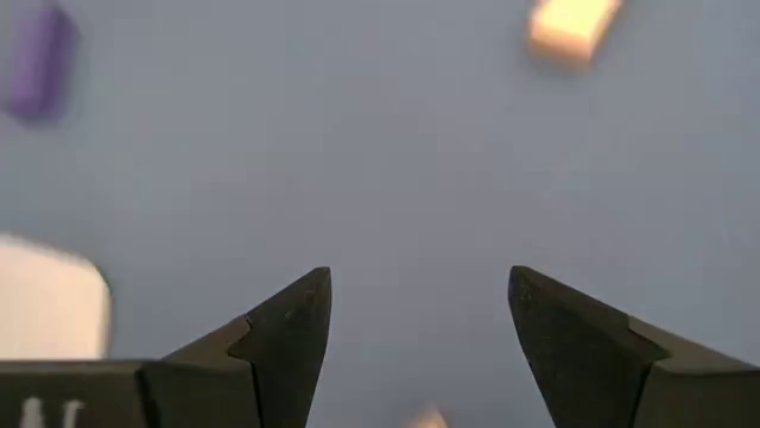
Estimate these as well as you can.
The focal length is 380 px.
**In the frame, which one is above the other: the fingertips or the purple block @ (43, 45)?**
The purple block @ (43, 45).

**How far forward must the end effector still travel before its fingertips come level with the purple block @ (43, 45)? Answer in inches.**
About 6.6 in.

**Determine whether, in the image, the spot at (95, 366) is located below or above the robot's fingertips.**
Below.

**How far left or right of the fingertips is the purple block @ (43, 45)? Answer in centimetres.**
Left 22.6 cm.

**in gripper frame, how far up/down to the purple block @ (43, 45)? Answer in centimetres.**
Up 7.2 cm.

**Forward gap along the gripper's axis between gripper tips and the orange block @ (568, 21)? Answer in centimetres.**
About 9.7 cm.

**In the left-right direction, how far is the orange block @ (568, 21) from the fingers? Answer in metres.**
Right 0.074 m.

